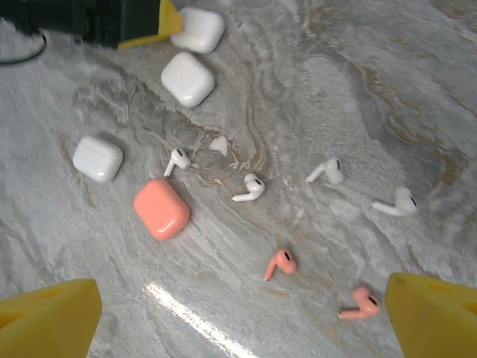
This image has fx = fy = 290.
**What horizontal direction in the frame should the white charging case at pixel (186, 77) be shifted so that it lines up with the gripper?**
right

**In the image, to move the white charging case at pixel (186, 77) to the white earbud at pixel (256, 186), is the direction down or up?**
down

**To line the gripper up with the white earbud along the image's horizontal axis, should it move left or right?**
right

